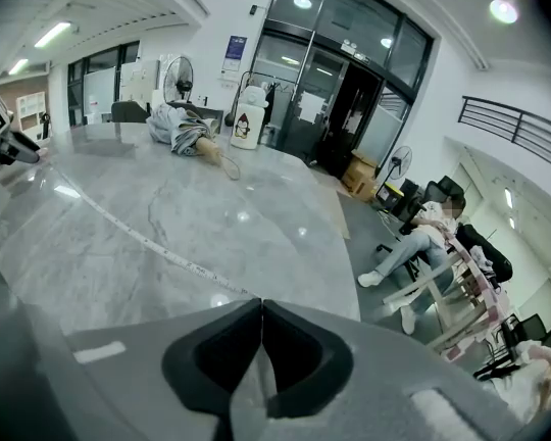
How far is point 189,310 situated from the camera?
86mm

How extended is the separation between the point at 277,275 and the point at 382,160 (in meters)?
4.294

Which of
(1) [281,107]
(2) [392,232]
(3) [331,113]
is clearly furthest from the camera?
(3) [331,113]

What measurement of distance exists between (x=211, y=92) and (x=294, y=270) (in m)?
3.308

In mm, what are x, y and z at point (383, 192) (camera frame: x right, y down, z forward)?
(2231, -583, 2864)

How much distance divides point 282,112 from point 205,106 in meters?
1.460

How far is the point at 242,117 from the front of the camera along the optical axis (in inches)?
15.17

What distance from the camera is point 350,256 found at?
143.9 cm

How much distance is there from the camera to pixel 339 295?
0.138 meters

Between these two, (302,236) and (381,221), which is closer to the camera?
(302,236)

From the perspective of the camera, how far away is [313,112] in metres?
2.691

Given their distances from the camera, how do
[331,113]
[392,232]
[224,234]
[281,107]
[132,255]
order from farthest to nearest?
[331,113]
[281,107]
[392,232]
[224,234]
[132,255]

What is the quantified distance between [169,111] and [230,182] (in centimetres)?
27.7

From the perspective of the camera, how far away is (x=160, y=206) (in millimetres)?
152

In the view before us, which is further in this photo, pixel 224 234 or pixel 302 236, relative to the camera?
pixel 302 236

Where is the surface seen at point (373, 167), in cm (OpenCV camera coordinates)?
(204.8, -108.5, 286.4)

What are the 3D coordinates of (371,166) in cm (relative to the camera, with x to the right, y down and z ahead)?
(198.3, -109.4, 284.0)

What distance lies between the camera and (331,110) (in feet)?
8.736

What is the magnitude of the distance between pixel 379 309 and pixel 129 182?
1518 millimetres

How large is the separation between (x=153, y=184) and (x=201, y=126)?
6.67 inches

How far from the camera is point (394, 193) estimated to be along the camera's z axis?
266.6cm

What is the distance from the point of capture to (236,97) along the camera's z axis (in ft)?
7.487
